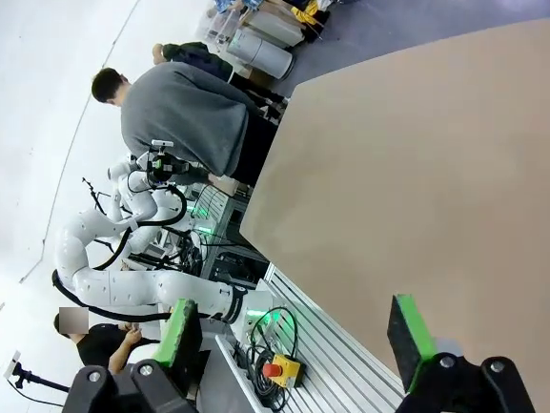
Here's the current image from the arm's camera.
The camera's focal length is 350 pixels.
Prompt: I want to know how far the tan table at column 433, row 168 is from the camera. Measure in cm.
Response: ~52.6 cm.

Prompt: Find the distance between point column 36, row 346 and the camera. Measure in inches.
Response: ~109.1 in.

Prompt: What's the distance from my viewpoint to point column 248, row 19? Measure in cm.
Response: ~354.4 cm.

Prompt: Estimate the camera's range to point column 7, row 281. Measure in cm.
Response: ~338.0 cm.

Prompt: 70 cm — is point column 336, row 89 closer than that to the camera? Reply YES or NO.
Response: NO.

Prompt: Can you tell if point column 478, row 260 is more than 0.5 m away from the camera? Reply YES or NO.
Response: NO.

